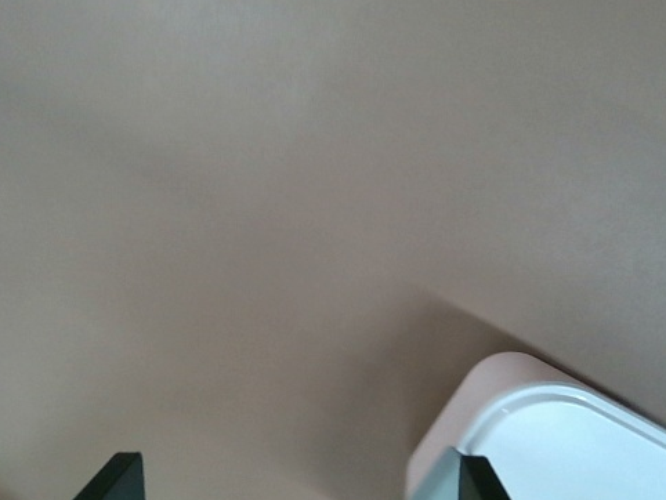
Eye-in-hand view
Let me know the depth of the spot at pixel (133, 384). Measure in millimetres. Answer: 556 millimetres or so.
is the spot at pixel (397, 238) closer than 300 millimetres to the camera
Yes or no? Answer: no
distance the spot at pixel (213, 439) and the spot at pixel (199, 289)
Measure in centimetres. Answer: 16.6 centimetres or so.
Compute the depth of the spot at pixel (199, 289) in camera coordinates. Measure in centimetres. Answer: Its depth is about 53.1 centimetres.
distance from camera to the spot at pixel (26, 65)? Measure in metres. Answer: I'd estimate 0.506 metres.
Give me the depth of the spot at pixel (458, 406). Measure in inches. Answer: I'd estimate 19.0 inches.
